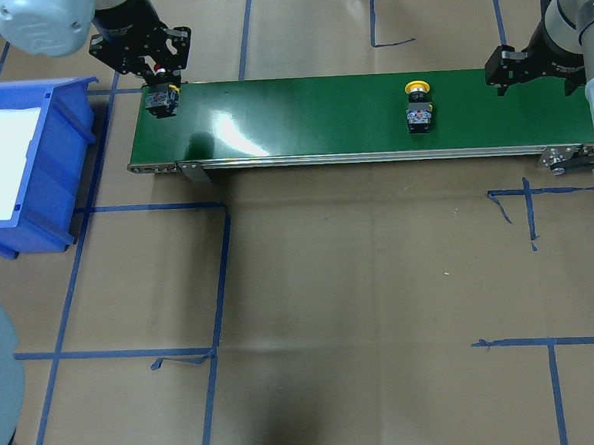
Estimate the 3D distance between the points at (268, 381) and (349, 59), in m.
0.583
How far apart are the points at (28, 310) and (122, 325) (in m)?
0.153
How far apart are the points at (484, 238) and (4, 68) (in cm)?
96.2
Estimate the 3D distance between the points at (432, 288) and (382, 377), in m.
0.152
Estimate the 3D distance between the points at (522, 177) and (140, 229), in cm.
63.5
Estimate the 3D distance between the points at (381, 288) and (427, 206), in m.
0.155
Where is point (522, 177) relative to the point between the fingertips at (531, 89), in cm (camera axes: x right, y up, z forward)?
2.8, -11.5, 13.8
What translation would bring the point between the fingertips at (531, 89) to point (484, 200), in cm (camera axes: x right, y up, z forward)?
-3.7, -15.2, 12.9
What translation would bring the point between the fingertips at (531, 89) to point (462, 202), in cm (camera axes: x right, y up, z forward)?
-7.3, -15.6, 12.6
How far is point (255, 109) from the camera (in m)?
0.891
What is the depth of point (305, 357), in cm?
78.5
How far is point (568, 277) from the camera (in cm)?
81.5
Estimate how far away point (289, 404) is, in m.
0.760
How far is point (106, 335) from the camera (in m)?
0.813
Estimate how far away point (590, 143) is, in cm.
83.3
